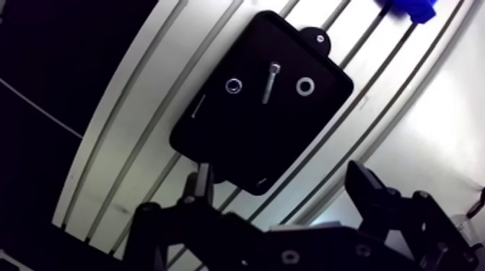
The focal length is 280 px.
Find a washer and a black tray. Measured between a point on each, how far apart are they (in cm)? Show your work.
Washer: pixel (305, 86), depth ≈ 32.4 cm
Black tray: pixel (238, 144), depth ≈ 34.8 cm
Offset in the image plane ≈ 10.7 cm
Depth offset = 34.8 − 32.4 = 2.4 cm
Straight-line distance = √(offset in the image plane² + depth offset²) = √(10.7² + 2.4²) = 11.0 cm
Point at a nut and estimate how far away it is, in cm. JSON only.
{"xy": [234, 86], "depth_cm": 31.7}
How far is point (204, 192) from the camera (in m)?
0.13
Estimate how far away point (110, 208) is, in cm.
39.3
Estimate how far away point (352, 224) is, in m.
0.43
